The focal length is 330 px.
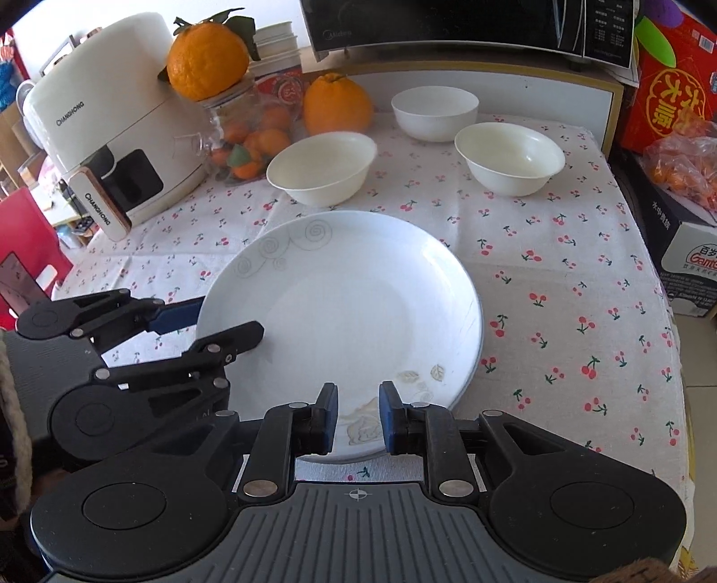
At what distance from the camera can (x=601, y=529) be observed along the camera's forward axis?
1.45 inches

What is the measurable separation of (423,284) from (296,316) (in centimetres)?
8.9

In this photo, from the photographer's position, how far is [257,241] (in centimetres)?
23.1

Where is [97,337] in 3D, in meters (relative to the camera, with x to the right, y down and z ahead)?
(-0.143, 0.015, 0.142)

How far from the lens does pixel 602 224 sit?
0.860ft

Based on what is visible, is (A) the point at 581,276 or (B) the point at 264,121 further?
(B) the point at 264,121

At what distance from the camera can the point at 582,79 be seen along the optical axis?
1.070 feet

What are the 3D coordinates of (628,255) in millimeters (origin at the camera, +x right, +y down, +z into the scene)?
(250, -51, 234)

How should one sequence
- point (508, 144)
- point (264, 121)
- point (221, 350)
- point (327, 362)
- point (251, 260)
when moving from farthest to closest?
point (264, 121) > point (508, 144) > point (251, 260) > point (327, 362) > point (221, 350)

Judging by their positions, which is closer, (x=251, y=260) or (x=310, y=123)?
(x=251, y=260)

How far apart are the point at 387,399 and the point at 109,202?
1.363 ft

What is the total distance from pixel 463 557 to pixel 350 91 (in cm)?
44.6

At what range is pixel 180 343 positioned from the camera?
27.1 cm

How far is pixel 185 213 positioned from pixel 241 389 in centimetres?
31.9

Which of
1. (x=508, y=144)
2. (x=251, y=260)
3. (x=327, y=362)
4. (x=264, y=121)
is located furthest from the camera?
(x=264, y=121)

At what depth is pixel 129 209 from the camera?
1.255ft

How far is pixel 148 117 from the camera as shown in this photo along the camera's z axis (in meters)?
0.311

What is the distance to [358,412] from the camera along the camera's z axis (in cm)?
16.6

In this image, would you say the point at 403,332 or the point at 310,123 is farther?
the point at 310,123

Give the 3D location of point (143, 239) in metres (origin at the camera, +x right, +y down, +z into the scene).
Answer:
(-0.299, -0.098, 0.387)

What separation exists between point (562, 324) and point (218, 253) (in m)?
0.326

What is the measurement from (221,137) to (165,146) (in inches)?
3.31

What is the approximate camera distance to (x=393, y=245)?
232 mm
